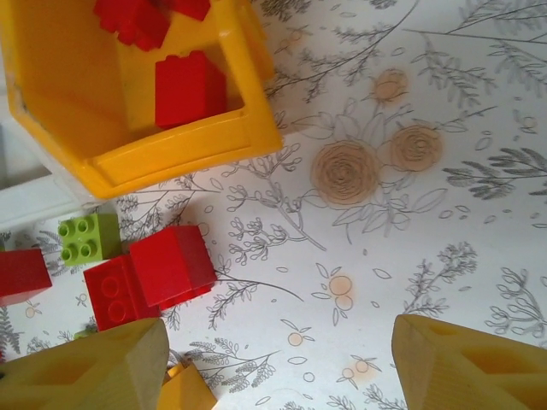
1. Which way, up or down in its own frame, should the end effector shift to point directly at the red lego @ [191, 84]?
up
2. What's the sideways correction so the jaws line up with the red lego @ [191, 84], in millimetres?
left by 48
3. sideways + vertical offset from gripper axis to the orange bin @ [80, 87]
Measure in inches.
left by 4.6 and up by 2.0
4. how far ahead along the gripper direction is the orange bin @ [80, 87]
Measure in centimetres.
14.0
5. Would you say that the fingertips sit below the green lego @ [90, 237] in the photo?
Yes
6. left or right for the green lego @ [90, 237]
left
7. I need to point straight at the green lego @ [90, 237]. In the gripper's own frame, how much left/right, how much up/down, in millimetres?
left by 123 and down by 40
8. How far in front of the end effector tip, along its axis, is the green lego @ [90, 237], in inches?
4.8
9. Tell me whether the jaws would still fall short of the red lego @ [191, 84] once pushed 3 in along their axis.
Yes
